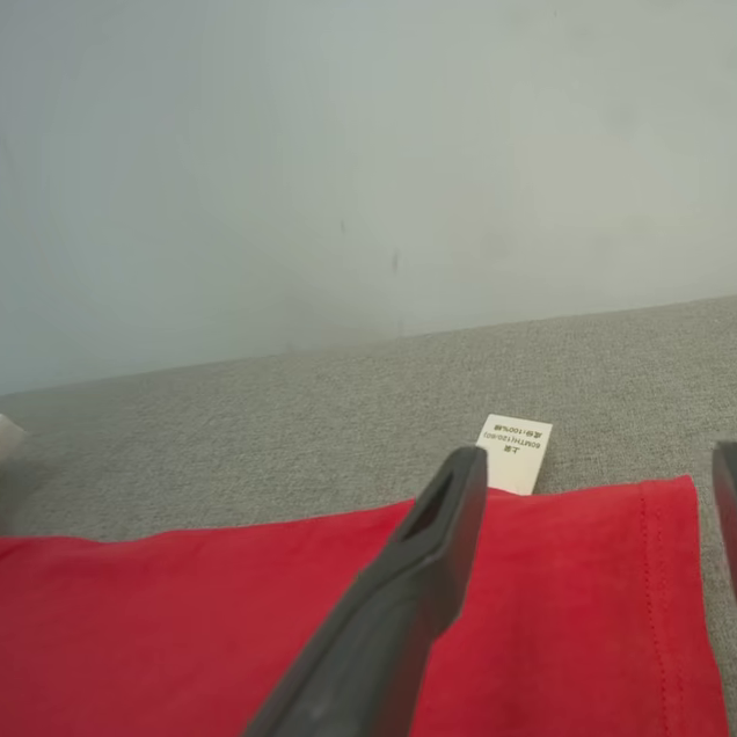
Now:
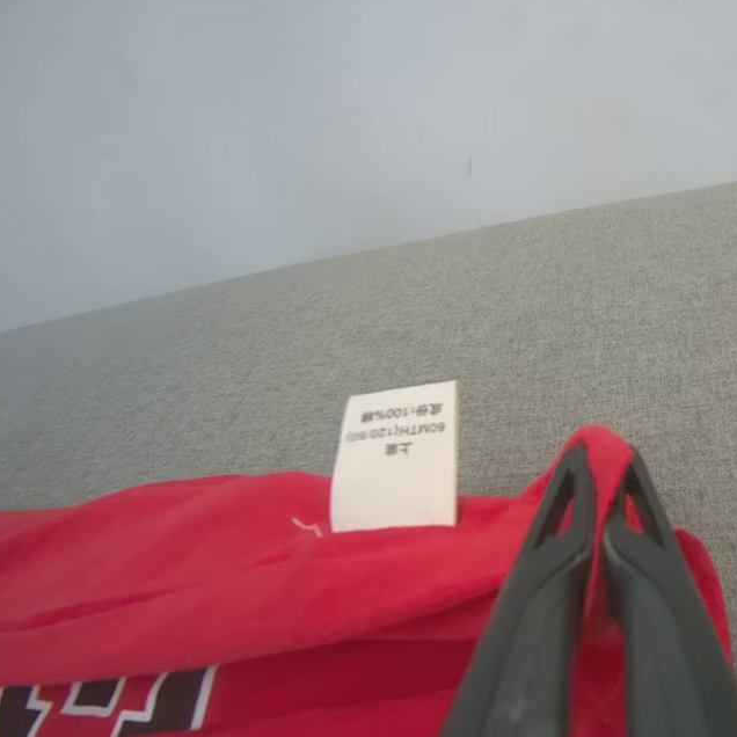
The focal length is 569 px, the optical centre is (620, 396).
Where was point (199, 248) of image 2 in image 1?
[61, 330]
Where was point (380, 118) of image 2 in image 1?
[299, 209]
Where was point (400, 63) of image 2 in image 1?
[328, 156]
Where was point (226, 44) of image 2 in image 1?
[125, 116]
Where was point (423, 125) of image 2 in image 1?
[347, 220]
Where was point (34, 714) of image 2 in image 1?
out of view
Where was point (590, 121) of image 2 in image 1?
[529, 231]
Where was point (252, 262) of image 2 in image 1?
[125, 349]
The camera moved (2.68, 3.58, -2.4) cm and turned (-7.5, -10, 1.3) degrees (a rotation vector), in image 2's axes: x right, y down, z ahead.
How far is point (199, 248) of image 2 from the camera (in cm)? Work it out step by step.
In image 1: (61, 330)
Lens distortion: too large to triangulate
Estimated depth ≈ 54.9 cm
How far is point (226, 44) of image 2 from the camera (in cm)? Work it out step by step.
In image 1: (125, 116)
Lens distortion: too large to triangulate
Estimated depth ≈ 43.1 cm
